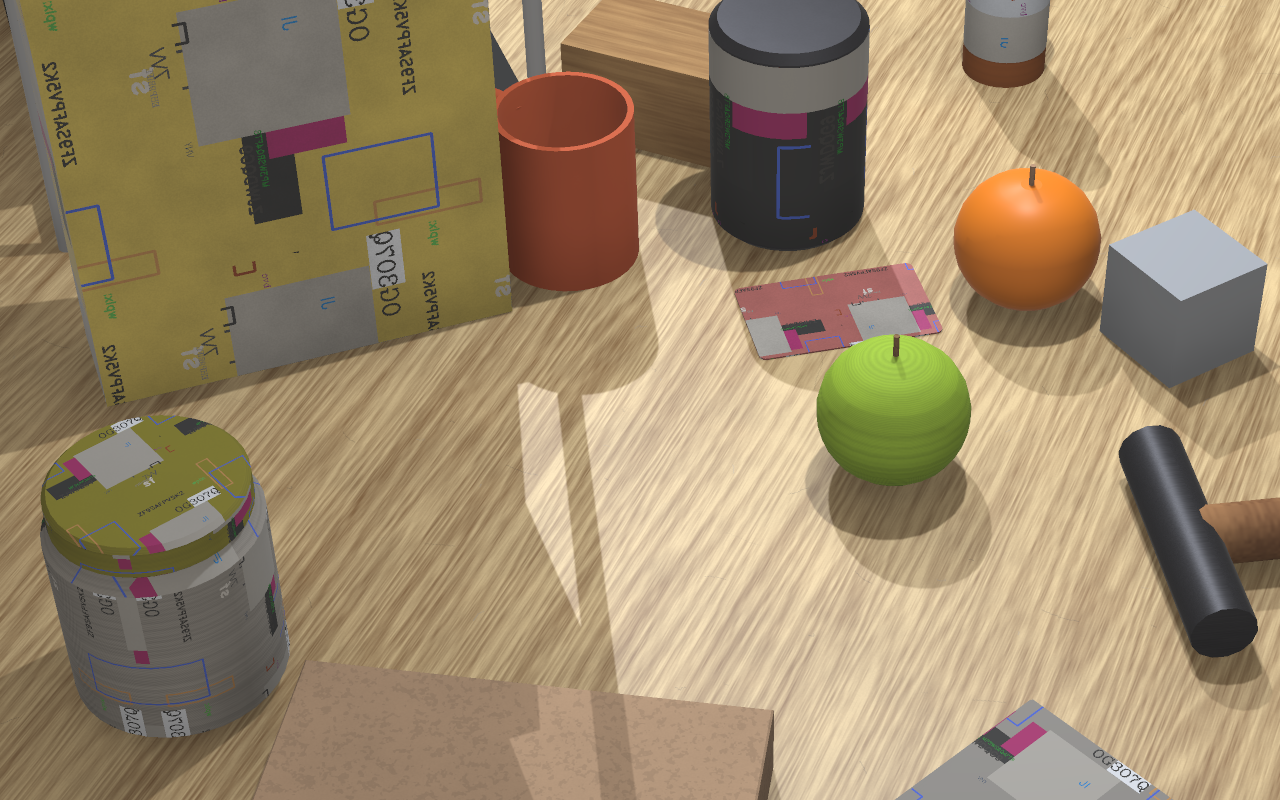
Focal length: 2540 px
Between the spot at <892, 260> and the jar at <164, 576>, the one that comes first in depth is the jar at <164, 576>.
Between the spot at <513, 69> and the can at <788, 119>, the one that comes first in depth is the can at <788, 119>.
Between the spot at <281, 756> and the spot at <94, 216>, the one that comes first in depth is the spot at <281, 756>.
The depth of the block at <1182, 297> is 109.5 cm.
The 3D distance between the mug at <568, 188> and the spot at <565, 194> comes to 0.4 cm.
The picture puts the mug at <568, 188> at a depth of 115.4 cm.
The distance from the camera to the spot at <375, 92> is 108.2 cm.
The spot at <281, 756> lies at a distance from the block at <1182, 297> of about 43.7 cm.
